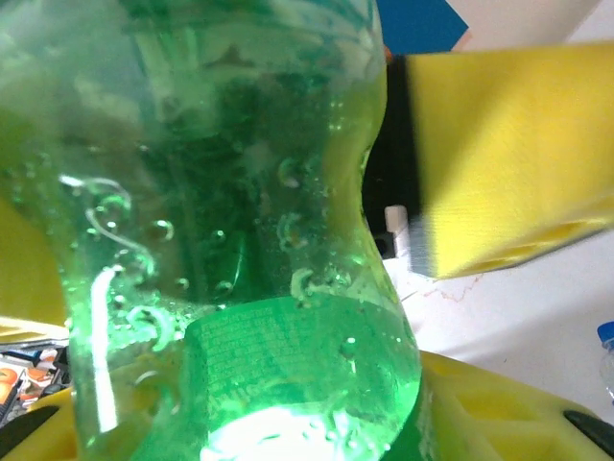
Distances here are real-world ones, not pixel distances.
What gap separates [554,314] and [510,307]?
0.054m

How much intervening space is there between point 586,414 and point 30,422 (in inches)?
3.52

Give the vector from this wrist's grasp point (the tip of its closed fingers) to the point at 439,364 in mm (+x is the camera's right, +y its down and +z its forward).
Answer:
(29, -4, -10)

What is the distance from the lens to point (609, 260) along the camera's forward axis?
42.7cm

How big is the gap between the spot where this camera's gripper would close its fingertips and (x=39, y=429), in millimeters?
56

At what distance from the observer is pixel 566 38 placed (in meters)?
0.630

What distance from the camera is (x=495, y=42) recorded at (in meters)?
0.642

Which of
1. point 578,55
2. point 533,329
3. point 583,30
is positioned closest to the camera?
point 578,55

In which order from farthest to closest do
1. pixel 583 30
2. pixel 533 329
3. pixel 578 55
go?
pixel 583 30 > pixel 533 329 > pixel 578 55

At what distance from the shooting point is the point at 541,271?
0.484 meters

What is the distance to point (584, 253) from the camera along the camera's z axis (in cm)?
45.2

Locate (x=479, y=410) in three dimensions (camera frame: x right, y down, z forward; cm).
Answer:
(3.4, 3.5, 7.3)

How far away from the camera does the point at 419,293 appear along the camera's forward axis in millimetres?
630

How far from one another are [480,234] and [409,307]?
1.926ft

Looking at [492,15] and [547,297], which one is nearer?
[547,297]

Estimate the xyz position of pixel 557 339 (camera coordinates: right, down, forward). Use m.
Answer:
(0.295, 0.127, 0.435)

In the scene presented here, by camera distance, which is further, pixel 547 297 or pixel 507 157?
pixel 547 297

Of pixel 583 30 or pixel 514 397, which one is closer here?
pixel 514 397

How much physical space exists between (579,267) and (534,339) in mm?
102

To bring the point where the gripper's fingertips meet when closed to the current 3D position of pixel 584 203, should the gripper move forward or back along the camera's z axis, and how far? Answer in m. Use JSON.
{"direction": "back", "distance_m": 0.037}

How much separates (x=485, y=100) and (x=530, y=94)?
0.039ft

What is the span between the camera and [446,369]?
0.081 metres

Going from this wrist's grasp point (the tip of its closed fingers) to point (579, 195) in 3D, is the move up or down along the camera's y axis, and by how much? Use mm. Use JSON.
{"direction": "up", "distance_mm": 39}

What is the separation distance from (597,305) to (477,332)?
0.479 ft

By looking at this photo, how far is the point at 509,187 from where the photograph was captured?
2.73 inches

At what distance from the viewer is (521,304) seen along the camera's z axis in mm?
487

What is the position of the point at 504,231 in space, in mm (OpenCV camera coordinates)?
(38, 0, 72)
